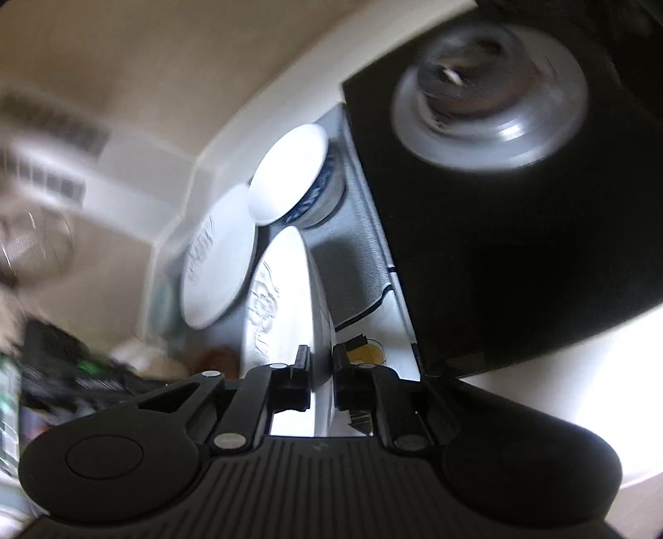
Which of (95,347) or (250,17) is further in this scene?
(95,347)

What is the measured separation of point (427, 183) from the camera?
239 millimetres

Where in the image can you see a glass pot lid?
[489, 95]

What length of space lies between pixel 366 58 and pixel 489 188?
0.31 meters

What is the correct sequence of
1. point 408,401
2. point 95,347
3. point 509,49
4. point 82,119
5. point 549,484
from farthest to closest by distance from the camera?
point 95,347, point 82,119, point 509,49, point 408,401, point 549,484

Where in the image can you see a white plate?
[286, 299]

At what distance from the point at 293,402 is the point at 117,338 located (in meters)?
0.60

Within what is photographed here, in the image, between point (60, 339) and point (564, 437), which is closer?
point (564, 437)

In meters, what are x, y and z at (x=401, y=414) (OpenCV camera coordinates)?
(0.019, 0.032, 0.067)

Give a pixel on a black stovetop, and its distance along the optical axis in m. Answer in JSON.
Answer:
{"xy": [518, 249], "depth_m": 0.173}

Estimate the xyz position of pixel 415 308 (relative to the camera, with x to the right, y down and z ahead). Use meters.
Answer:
(0.067, 0.022, 0.217)

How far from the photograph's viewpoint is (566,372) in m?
0.13

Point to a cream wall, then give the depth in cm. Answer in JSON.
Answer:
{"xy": [187, 62], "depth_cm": 39.9}

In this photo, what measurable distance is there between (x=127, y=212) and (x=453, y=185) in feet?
1.91

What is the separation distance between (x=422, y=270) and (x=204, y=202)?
0.51m

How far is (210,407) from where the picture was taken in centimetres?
7.4

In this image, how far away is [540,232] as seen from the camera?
164 millimetres

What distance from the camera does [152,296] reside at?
0.58 meters

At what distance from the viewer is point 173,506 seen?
1.38 inches

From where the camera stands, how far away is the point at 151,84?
42.1 cm

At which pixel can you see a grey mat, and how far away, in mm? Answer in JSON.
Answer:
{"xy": [356, 257], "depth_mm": 270}

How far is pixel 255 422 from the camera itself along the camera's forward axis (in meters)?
0.06
